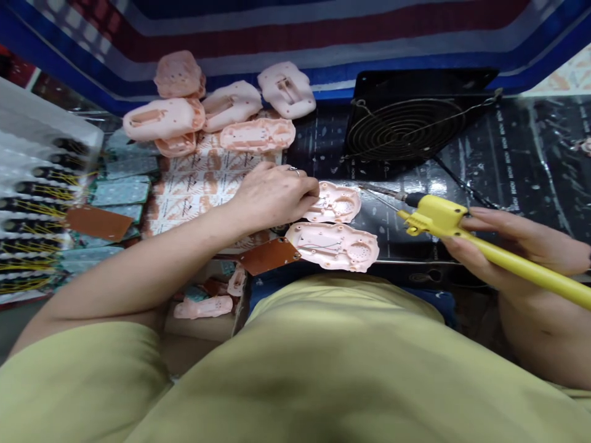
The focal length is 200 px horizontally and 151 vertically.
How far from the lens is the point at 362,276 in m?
0.36

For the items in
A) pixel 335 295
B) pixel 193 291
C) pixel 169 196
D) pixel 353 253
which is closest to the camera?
pixel 353 253

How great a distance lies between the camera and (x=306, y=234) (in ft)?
0.85

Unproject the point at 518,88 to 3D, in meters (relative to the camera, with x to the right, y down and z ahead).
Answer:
(0.288, -0.228, 0.239)

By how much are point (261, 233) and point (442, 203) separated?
8.39 inches

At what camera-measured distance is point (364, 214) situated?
0.866 feet

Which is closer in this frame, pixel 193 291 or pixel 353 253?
pixel 353 253

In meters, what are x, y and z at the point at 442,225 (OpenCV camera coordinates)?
(0.131, 0.004, 0.169)

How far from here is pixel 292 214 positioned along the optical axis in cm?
20.5

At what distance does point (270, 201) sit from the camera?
0.606ft

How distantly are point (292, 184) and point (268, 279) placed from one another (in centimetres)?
32.7

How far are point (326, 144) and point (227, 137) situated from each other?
156 millimetres

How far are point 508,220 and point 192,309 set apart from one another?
0.81 metres

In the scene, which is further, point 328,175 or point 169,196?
point 169,196

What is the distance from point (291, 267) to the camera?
0.41 metres

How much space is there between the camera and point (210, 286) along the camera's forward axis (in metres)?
0.68

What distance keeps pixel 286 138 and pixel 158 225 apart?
0.850 feet

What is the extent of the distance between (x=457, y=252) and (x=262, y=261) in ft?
0.69

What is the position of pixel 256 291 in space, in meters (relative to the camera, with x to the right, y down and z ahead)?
(-0.086, 0.207, 0.444)

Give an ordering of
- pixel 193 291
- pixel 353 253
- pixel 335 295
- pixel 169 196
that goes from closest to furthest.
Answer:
pixel 353 253 → pixel 335 295 → pixel 169 196 → pixel 193 291

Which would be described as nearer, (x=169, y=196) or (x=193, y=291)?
(x=169, y=196)

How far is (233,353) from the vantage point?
6.95 inches

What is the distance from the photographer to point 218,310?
2.076 feet
